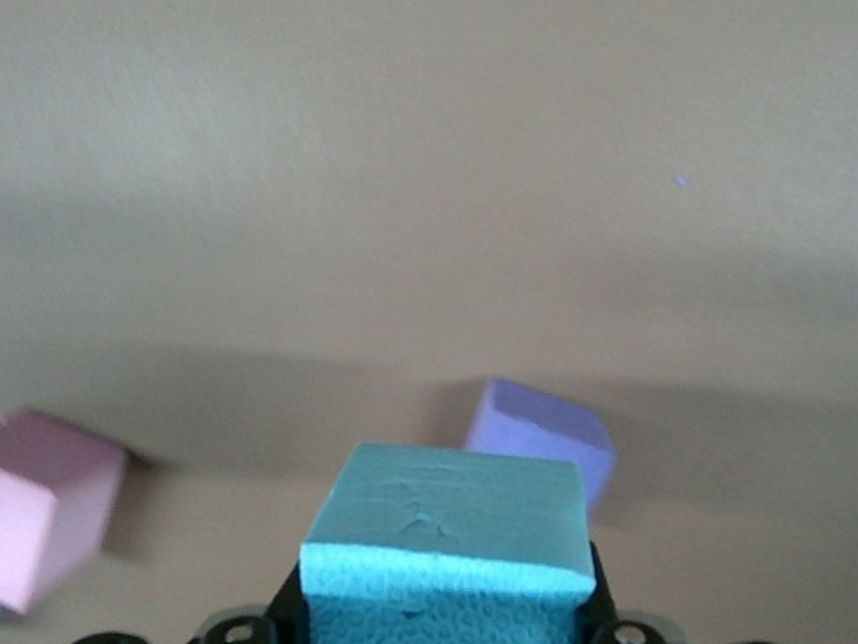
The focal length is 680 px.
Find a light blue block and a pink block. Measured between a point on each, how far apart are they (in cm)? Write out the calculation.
Light blue block: pixel (448, 576), depth: about 12.8 cm
Pink block: pixel (23, 488), depth: about 30.3 cm
Difference across the image: about 20.5 cm
Depth difference = 30.3 - 12.8 = 17.5 cm
Total distance = sqrt(difference across the image^2 + depth difference^2) = sqrt(20.5^2 + 17.5^2) = 27.0 cm
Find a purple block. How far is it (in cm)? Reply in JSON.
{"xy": [521, 420], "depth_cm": 30.0}
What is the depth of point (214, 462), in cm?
36.3
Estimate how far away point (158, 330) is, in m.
0.349
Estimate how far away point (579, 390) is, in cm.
35.5
